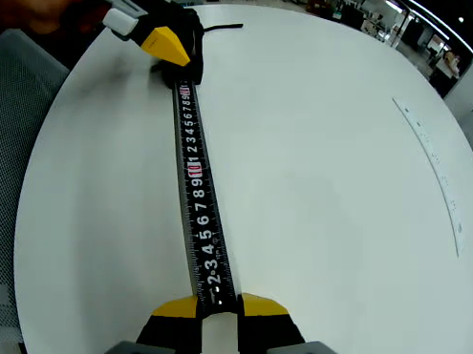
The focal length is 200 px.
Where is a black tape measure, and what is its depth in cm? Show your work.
Position in the image: (204, 240)
Endpoints: (181, 201), (215, 194)
Size in pixels = sqrt((215 - 181)^2 + (201 - 194)^2) = 35 px
True size ≈ 2.3 cm
Distance from the camera = focal length * true size / size in pixels = 200 * 2.3 / 35 = 13.1 cm
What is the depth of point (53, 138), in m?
0.173
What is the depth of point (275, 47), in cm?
25.0
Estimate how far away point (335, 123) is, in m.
0.189
